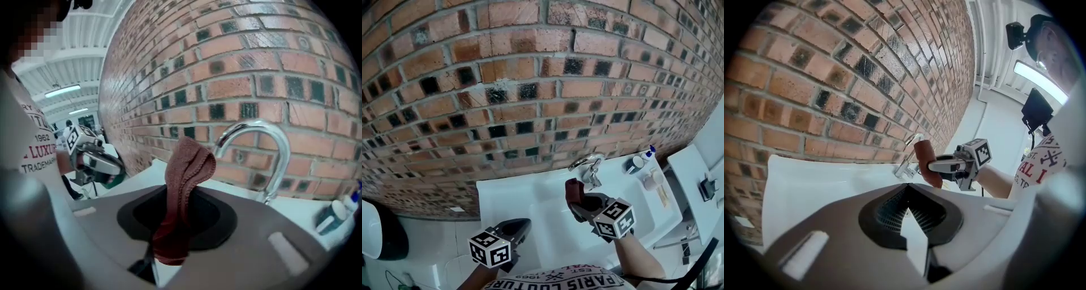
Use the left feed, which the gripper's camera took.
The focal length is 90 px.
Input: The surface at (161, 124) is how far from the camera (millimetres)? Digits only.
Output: 374
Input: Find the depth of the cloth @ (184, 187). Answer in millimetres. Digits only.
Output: 89
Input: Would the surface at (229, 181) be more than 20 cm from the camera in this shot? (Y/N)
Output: Y
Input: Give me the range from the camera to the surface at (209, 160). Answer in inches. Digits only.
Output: 3.7
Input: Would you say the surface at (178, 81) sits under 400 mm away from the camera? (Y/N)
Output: Y
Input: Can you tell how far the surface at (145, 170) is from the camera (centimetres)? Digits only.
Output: 44.8
